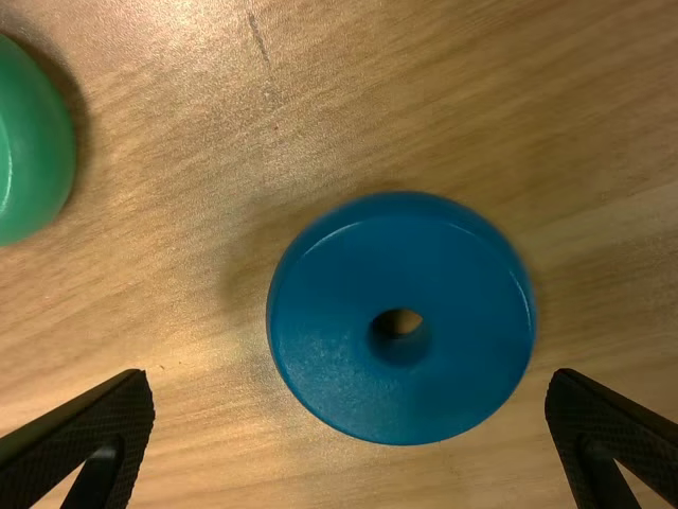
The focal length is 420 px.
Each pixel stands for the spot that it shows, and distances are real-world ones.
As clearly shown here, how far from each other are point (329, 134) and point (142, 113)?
0.164 ft

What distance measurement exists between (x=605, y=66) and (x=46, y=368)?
0.184 metres

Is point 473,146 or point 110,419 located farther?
point 473,146

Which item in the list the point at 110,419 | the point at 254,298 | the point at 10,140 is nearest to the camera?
the point at 110,419

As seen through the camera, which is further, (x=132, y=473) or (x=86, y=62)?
(x=86, y=62)

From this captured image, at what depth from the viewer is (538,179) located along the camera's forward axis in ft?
0.340

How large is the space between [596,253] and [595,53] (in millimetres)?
49

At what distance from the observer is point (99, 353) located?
13.3 cm

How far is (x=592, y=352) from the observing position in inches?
4.57

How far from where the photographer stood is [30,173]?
3.88 inches

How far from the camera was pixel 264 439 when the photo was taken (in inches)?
5.38

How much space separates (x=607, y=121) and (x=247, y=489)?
156 mm

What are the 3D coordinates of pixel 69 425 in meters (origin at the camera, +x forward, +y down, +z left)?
(0.064, 0.027, 0.042)

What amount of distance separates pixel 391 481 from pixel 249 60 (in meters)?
0.134

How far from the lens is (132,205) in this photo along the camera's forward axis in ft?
0.381

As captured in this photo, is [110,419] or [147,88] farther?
[147,88]

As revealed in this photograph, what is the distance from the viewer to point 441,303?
0.096 meters

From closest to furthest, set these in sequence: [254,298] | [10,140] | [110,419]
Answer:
[110,419] → [10,140] → [254,298]

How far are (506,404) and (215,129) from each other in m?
0.114

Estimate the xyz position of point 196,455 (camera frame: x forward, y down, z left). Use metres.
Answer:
(0.141, 0.070, 0.050)

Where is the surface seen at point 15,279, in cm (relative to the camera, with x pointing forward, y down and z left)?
(12.7, 0.8, 10.2)

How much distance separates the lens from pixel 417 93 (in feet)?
0.330

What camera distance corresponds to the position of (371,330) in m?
0.107
